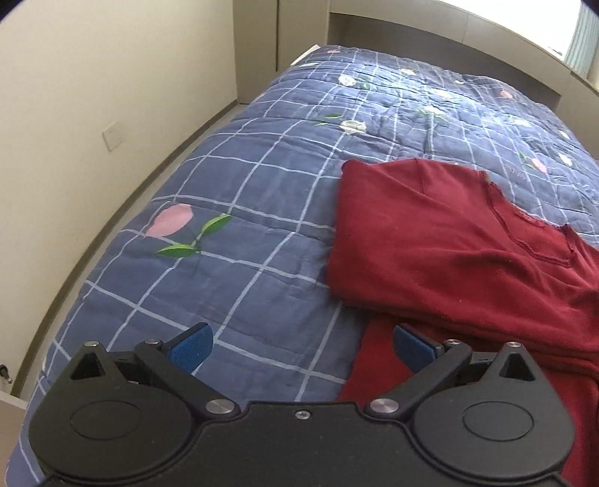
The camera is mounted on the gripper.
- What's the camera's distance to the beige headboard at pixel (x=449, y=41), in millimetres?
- Approx. 1027 mm
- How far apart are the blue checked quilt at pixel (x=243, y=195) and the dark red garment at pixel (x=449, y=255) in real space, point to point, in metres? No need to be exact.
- Approx. 0.20 m
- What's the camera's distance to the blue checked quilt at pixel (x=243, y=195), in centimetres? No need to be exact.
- Approx. 27 cm
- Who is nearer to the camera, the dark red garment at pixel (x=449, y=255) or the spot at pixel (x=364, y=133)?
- The dark red garment at pixel (x=449, y=255)
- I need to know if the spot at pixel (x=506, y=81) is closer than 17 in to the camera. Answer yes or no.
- No
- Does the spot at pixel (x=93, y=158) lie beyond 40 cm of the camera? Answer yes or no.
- Yes
